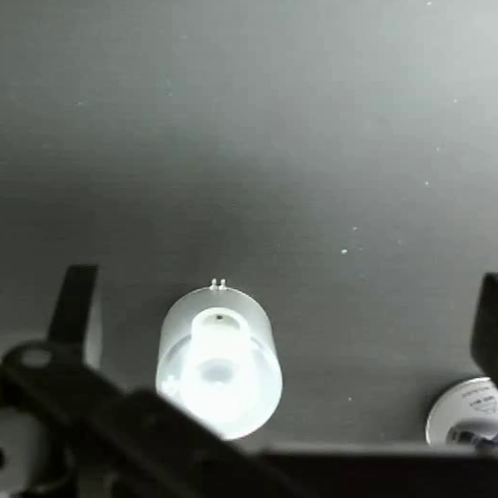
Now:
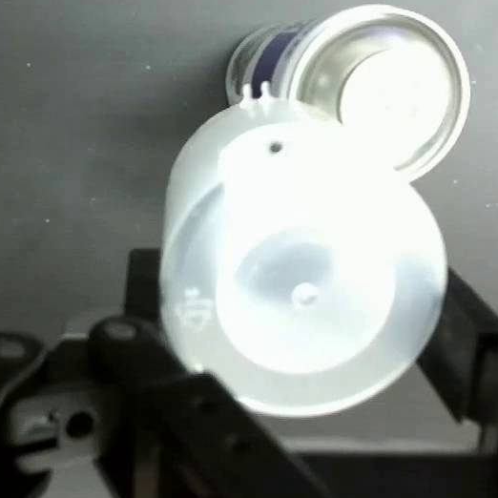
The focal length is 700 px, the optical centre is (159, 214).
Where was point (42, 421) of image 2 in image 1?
on the gripper
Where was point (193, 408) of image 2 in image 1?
on the gripper
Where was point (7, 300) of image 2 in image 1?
out of view
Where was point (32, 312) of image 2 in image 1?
out of view
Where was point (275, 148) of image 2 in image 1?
moved
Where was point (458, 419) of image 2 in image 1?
on the gripper
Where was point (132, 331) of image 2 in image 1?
on the gripper
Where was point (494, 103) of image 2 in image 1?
out of view
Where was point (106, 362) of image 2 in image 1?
on the gripper
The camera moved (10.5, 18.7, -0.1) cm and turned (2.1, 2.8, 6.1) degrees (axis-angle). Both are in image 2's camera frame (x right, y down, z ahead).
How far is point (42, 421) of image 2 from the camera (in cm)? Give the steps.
Same point in image 1: it moves with the camera, so can't triangulate
Depth ≈ 11.2 cm
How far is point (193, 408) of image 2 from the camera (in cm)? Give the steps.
Same point in image 1: it moves with the camera, so can't triangulate
Depth ≈ 9.4 cm
